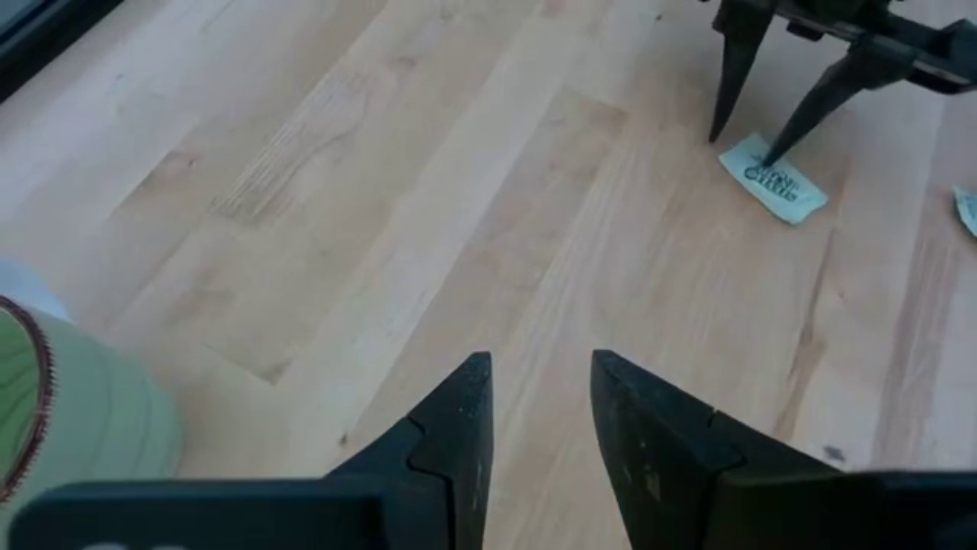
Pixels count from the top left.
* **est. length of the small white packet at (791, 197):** 2.4 inches.
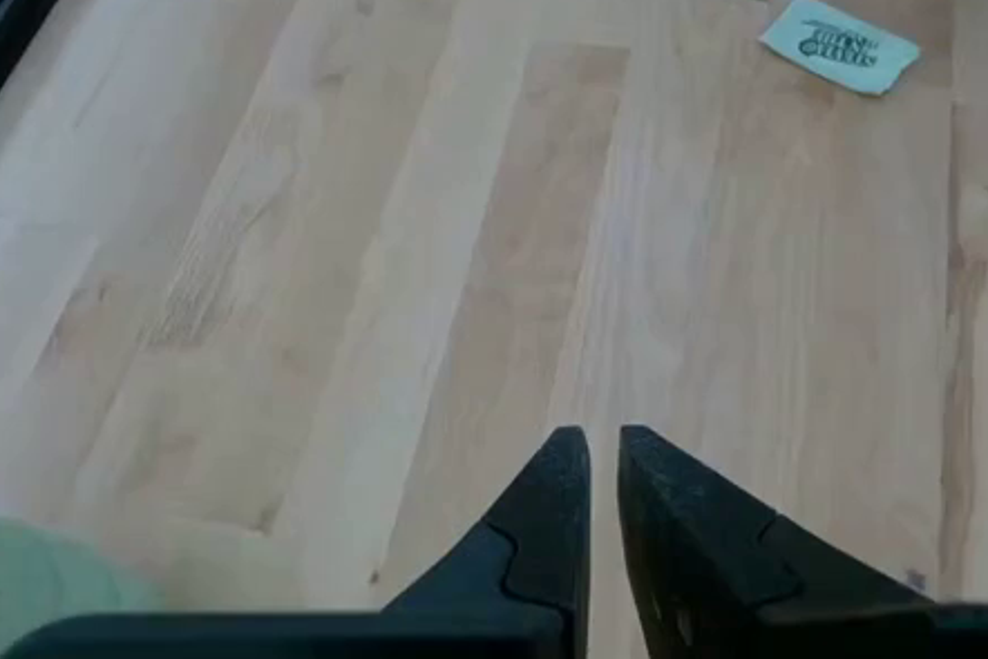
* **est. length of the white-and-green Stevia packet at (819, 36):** 2.3 inches.
